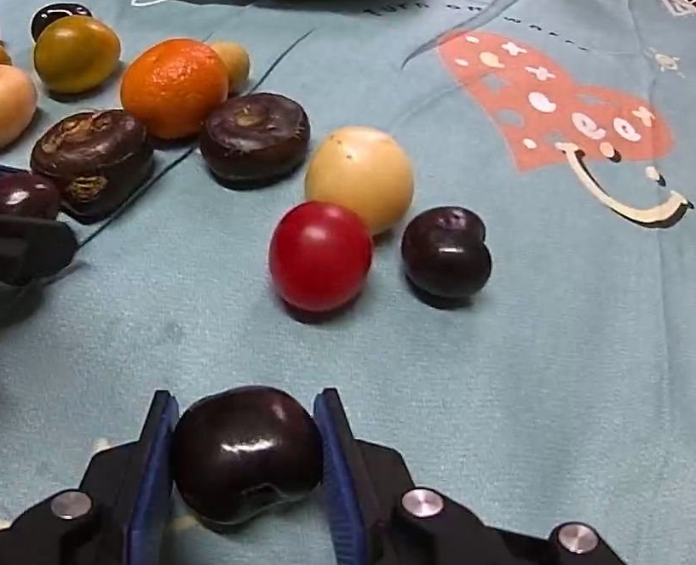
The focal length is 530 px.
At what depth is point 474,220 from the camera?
16.7 centimetres

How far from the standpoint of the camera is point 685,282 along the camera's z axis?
0.20 meters

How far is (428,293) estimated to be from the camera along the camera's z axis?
0.17 metres

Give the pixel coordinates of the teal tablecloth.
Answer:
(555, 399)

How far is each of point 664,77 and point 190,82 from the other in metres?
0.35

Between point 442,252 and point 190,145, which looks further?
point 190,145

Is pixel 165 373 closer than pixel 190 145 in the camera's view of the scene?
Yes

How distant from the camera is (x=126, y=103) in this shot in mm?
186

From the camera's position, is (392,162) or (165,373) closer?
(165,373)

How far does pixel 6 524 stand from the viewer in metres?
0.10

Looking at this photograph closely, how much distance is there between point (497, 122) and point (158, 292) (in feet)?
0.60

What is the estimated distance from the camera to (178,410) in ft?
0.40

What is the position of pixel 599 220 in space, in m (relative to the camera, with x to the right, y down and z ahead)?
(0.113, -0.026, 0.213)

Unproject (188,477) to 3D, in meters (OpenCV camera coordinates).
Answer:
(-0.032, 0.041, 0.100)

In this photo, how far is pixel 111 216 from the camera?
16.8 cm

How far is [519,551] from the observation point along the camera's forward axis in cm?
7.4

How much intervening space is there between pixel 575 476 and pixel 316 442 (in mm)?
81

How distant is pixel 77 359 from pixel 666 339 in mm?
203
